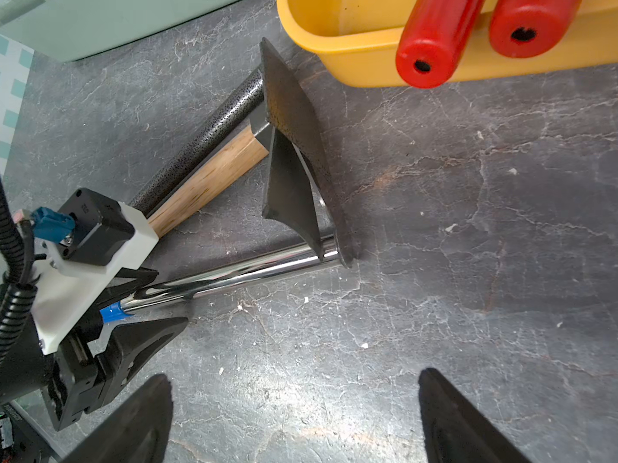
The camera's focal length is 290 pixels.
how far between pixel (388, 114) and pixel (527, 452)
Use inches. Estimated: 8.4 inches.
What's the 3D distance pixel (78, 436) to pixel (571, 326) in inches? Somewhere around 18.6 inches.
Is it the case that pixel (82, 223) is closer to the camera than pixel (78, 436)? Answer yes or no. Yes
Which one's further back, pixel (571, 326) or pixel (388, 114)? Pixel (388, 114), by depth.
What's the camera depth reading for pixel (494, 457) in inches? Estimated at 2.5 inches.
